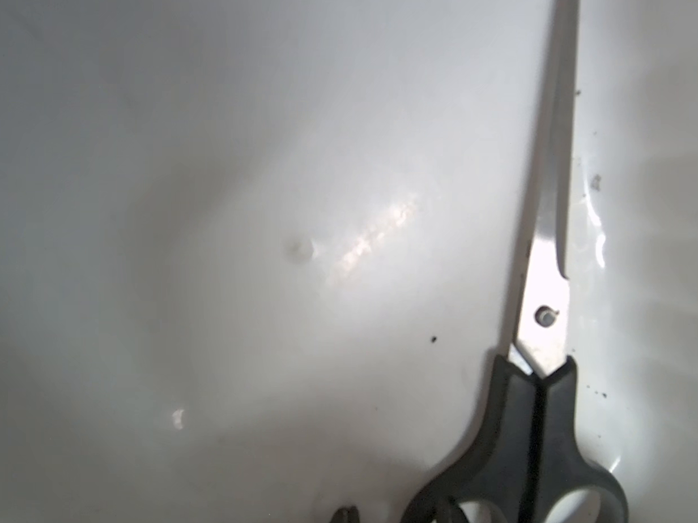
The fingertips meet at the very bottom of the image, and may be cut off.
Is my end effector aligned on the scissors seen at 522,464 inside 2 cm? no
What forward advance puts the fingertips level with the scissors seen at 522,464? Around 0.4 in to go.
